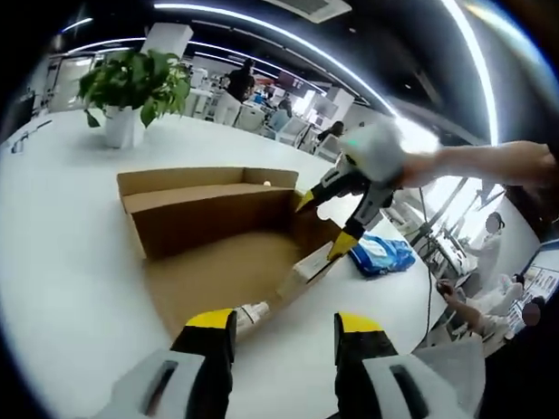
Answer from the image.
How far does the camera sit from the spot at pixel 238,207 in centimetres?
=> 28.0 cm or so.
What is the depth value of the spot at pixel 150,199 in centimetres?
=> Looks like 21.3 cm.
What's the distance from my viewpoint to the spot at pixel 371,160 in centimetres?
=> It's roughly 20.3 cm from the lens.
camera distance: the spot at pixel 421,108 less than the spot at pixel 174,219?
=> no
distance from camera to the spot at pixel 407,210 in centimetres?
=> It's about 195.1 cm away.
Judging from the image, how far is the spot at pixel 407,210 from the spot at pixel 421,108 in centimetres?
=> That's roughly 276.8 cm.
